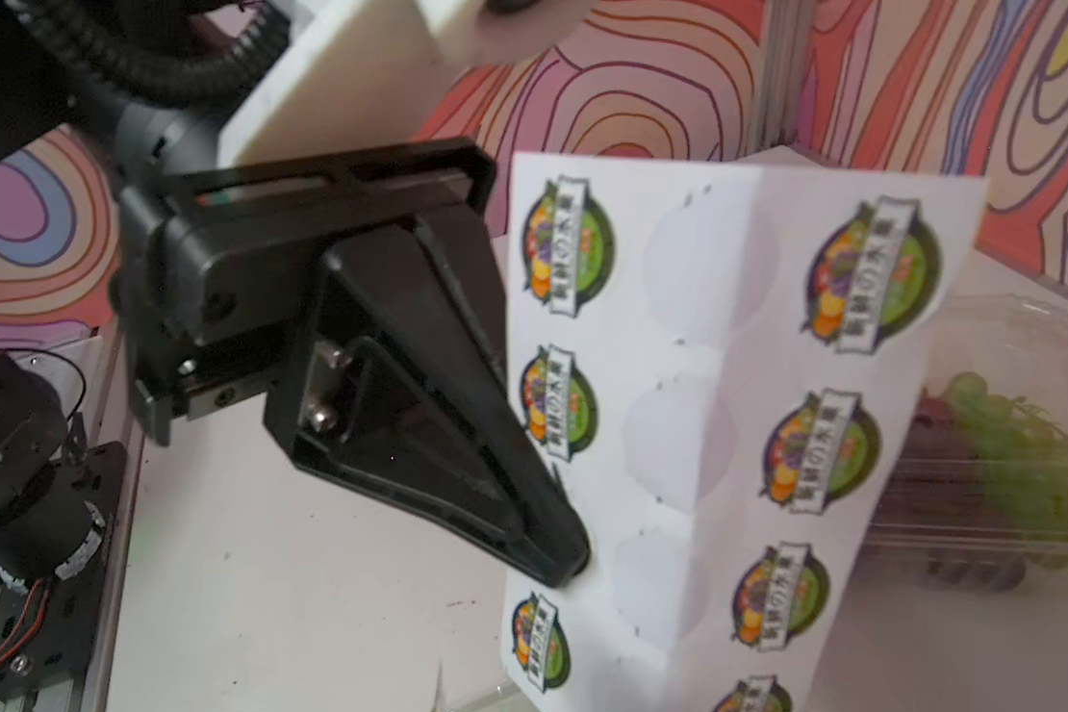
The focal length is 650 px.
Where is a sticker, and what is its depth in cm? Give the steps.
Location: (877, 273)
Endpoints: (833, 235), (917, 317)
Apparent size = sqrt((917 - 833)^2 + (317 - 235)^2) = 117 px
Actual size: about 1.9 cm
Distance from the camera = focal length * actual size / apparent size = 650 * 1.9 / 117 = 10.6 cm
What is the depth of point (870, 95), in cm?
64.3
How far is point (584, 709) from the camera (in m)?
0.151
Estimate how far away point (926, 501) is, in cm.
32.8
